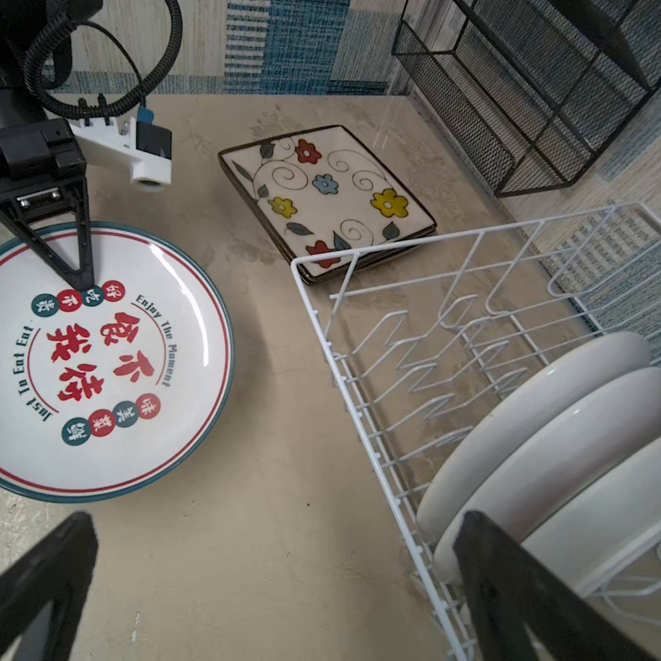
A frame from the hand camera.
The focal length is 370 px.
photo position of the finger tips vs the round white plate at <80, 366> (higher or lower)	Lower.
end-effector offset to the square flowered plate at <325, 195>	Right 2.3 in, up 0.6 in, forward 17.3 in.
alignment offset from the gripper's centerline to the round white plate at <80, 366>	Left 6.2 in, down 2.8 in.
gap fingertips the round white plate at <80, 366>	10.1 in.
